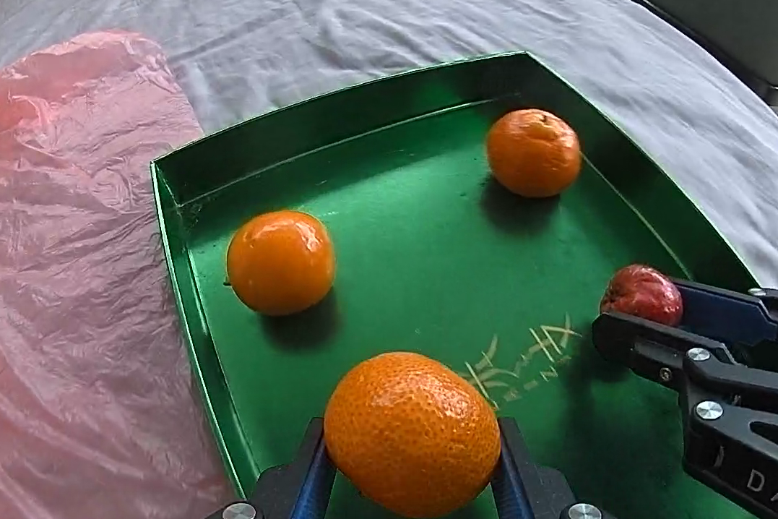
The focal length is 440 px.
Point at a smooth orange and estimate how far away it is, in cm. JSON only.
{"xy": [412, 435], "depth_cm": 9.0}
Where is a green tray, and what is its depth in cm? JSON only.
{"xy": [472, 275], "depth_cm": 18.5}
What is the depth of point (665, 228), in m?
0.193
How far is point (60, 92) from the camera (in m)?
0.230
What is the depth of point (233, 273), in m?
0.150
